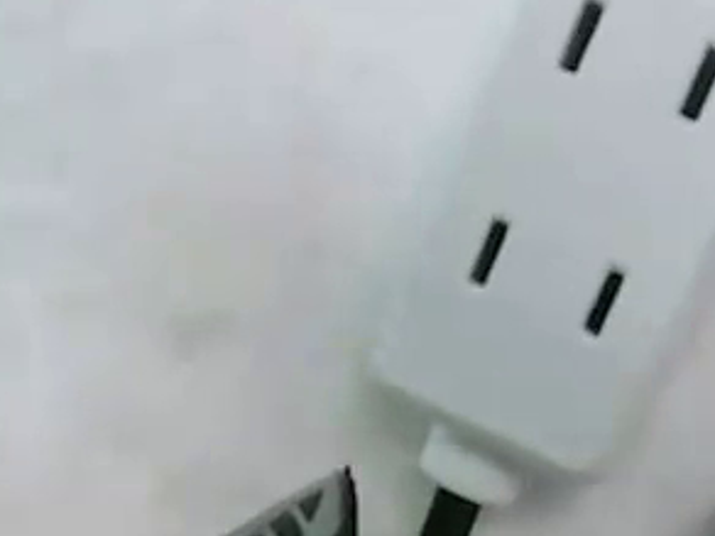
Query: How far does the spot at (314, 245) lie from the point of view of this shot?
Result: About 14.8 cm
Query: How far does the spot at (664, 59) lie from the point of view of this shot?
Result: About 11.9 cm
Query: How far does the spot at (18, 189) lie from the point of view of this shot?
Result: About 15.7 cm
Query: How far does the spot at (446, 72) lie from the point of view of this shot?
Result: About 14.2 cm
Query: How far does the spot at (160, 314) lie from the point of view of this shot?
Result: About 15.4 cm
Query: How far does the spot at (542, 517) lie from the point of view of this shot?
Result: About 14.2 cm
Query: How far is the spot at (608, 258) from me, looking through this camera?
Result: About 12.2 cm
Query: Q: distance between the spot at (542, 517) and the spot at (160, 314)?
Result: About 5.8 cm
